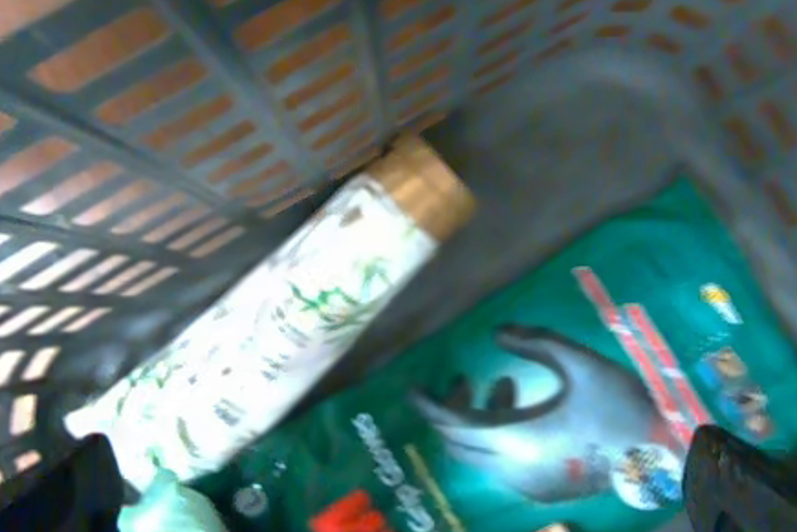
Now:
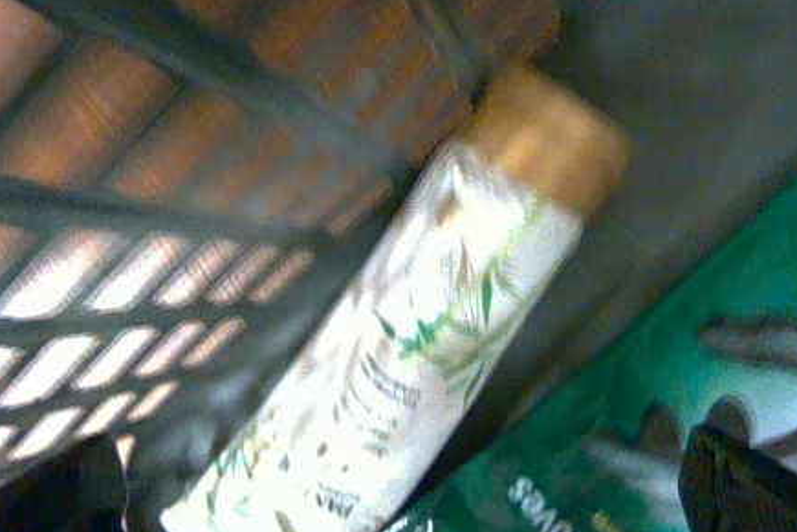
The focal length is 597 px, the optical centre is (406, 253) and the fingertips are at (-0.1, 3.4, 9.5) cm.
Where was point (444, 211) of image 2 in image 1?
[349, 218]
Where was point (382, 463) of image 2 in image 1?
[271, 386]
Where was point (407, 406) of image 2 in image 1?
[299, 347]
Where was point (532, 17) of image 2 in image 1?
[430, 109]
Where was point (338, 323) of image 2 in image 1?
[253, 283]
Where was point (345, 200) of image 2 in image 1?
[281, 197]
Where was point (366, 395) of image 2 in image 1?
[270, 335]
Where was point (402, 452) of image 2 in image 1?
[287, 380]
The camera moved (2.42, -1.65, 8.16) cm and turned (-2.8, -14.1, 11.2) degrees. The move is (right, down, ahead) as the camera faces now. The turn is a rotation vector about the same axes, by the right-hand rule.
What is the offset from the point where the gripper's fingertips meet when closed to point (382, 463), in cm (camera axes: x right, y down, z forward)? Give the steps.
Same point in image 1: (271, 386)
Lens distortion: small
Without the rotation = (271, 386) rotated by (2.8, 14.1, -11.2) degrees = (444, 362)
Disparity in y = 362 - 463 = -101 px
Pixels from centre = 362 - 253 = 109 px
Depth = (focal length * move down - pixels from centre * move ahead) / disparity = (597 * (-1.65) - 109 * 8.16) / (-101) = (-985.05 - 889.44) / (-101) = -1874.49 / (-101) = 18.6 cm
Right of the camera = (x - centre x) * depth / focal length = (382 - 406) * 18.6 / 597 = -0.7 cm
Down from the camera = (y - centre y) * depth / focal length = (463 - 253) * 18.6 / 597 = 6.5 cm
Offset = (right, down, depth) - fingertips = (-0.7, 6.5, 18.6) - (-0.1, 3.4, 9.5) = (-0.6, 3.1, 9.1) cm
Between the fingers? no
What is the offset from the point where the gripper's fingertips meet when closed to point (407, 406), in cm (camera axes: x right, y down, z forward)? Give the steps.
Same point in image 1: (299, 347)
Lens distortion: small
Without the rotation = (299, 347) rotated by (2.8, 14.1, -11.2) degrees = (464, 321)
Disparity in y = 321 - 406 = -85 px
Pixels from centre = 321 - 253 = 68 px
Depth = (focal length * move down - pixels from centre * move ahead) / disparity = (597 * (-1.65) - 68 * 8.16) / (-85) = (-985.05 - 554.88) / (-85) = -1539.93 / (-85) = 18.1 cm
Right of the camera = (x - centre x) * depth / focal length = (407 - 406) * 18.1 / 597 = 0.0 cm
Down from the camera = (y - centre y) * depth / focal length = (406 - 253) * 18.1 / 597 = 4.6 cm
Offset = (right, down, depth) - fingertips = (0.0, 4.6, 18.1) - (-0.1, 3.4, 9.5) = (0.1, 1.2, 8.6) cm
Between the fingers? no
